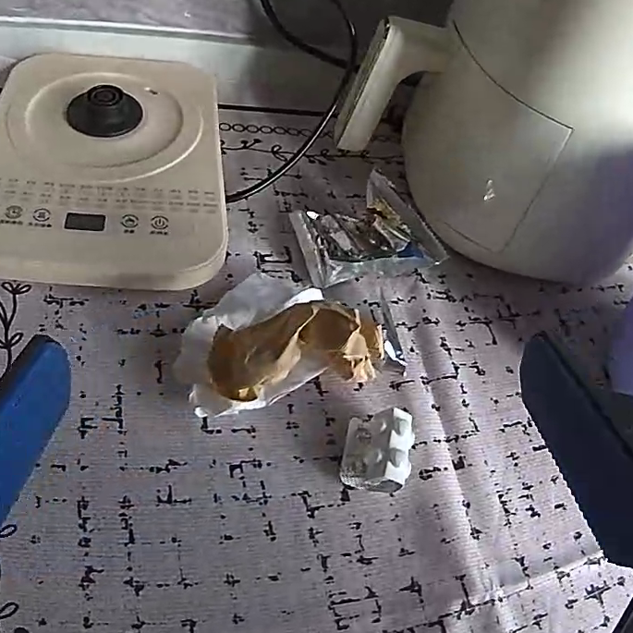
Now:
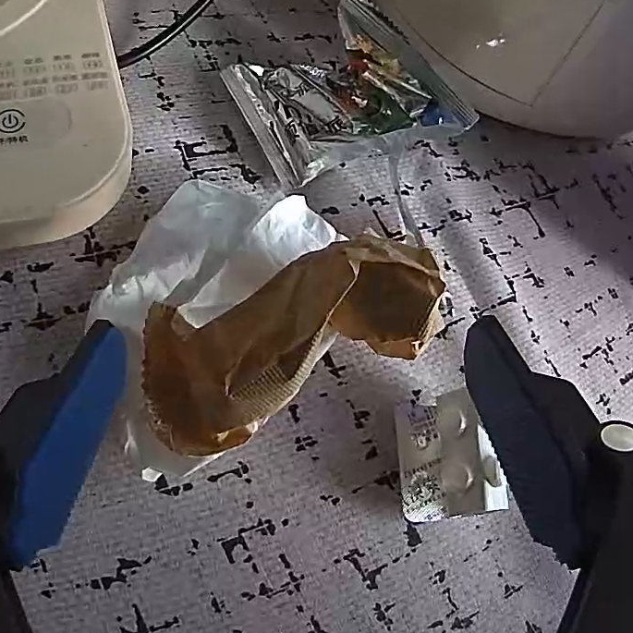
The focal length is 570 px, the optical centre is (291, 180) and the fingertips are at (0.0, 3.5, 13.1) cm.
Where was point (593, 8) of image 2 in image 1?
[537, 186]
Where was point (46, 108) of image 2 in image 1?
[180, 219]
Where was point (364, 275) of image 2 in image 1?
[320, 315]
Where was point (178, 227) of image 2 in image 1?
[244, 296]
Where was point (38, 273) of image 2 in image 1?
[161, 308]
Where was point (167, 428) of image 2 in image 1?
[215, 384]
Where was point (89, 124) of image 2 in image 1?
[203, 232]
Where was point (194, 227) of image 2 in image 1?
[253, 297]
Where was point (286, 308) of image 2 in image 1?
[280, 326]
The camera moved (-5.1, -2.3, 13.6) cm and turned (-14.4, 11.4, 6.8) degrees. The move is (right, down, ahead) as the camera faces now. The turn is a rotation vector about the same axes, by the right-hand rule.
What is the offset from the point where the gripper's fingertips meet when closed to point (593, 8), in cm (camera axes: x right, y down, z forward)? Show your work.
In image 1: (537, 186)
Lens distortion: too large to triangulate
Depth ≈ 21.8 cm
Right of the camera ≈ 13.3 cm
Down from the camera ≈ -7.6 cm
From the fingertips = (right, down, depth) − fingertips = (13.3, -7.6, 21.8) − (0.0, 3.5, 13.1) = (13.3, -11.1, 8.7) cm
Is that point where the fingertips would close? no
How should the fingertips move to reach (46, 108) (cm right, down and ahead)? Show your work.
In image 1: (180, 219)
Lens distortion: too large to triangulate
Depth ≈ 17.7 cm
Right of the camera ≈ -8.2 cm
Down from the camera ≈ -2.4 cm
From the fingertips = (right, down, depth) − fingertips = (-8.2, -2.4, 17.7) − (0.0, 3.5, 13.1) = (-8.2, -5.9, 4.6) cm
Is that point where the fingertips would close? no
